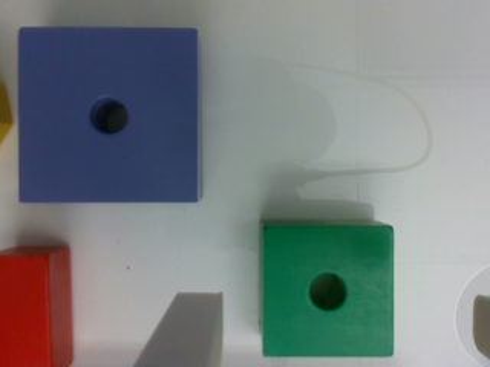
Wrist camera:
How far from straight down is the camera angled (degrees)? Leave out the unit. 2
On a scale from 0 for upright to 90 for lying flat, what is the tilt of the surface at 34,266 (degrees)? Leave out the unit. 87
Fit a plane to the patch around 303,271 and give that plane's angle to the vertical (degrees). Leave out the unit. 88
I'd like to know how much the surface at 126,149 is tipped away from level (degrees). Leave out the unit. 0
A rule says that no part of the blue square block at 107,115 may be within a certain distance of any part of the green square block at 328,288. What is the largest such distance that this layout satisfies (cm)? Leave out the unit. 3.2
